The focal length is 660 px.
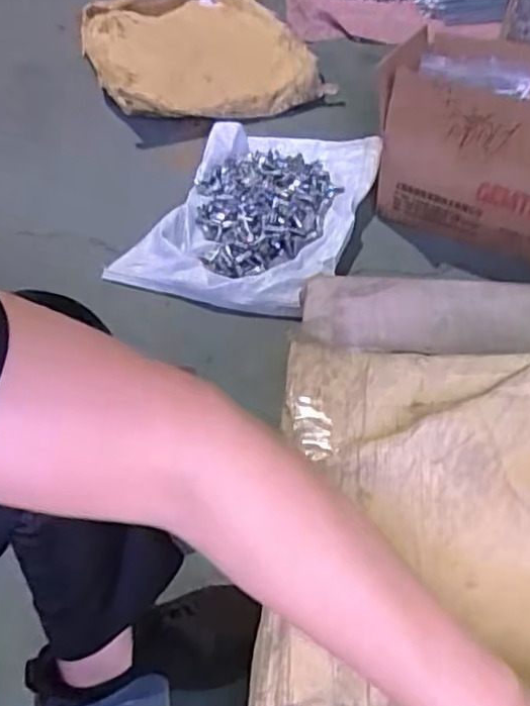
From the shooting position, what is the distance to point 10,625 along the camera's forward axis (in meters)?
0.673

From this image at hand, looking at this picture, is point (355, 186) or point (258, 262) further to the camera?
point (355, 186)

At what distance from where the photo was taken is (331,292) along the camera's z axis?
624mm

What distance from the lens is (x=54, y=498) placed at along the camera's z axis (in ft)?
0.884

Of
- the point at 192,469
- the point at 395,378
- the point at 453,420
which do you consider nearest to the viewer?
the point at 192,469

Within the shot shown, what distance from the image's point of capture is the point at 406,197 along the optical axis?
1163 millimetres

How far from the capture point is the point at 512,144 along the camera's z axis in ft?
3.322

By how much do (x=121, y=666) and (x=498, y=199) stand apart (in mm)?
891

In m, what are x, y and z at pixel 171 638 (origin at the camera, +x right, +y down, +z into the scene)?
(-0.083, 0.259, 0.613)

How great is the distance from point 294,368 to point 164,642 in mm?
286

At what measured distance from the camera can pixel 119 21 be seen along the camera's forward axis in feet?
6.377

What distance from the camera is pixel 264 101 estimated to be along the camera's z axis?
1524 millimetres

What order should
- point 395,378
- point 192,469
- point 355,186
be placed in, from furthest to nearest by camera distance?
point 355,186, point 395,378, point 192,469

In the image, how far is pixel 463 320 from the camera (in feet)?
1.912

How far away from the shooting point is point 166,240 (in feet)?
3.712

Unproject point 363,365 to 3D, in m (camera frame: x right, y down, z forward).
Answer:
(0.081, 0.008, 0.529)

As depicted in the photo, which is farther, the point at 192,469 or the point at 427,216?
the point at 427,216

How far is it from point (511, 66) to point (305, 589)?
3.573ft

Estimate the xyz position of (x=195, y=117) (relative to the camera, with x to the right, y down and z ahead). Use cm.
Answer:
(-15.1, -53.4, 147.5)

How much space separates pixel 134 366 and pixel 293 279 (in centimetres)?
78.6

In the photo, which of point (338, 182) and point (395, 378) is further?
point (338, 182)

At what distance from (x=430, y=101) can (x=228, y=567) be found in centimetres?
92.7

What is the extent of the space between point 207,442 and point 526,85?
3.498ft
